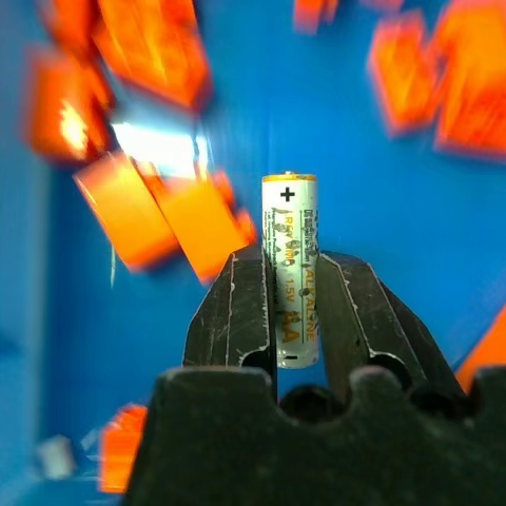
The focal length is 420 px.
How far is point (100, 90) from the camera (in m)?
0.13
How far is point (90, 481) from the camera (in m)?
0.13
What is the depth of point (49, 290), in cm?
13.1
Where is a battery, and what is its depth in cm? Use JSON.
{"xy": [290, 192], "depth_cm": 11.1}
